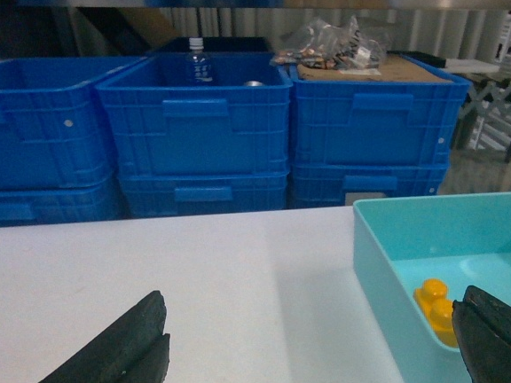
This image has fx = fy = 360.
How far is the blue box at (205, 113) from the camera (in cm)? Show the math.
Actual size: about 29.3 cm
Endpoints: (109, 116), (287, 112)
Apparent size = sqrt((287 - 109)^2 + (116 - 112)^2) = 178 px
Distance from the camera = focal length * actual size / apparent size = 360 * 29.3 / 178 = 59.3 cm
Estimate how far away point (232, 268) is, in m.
0.505
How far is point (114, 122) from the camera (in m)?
0.589
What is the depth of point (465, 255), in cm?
52.1
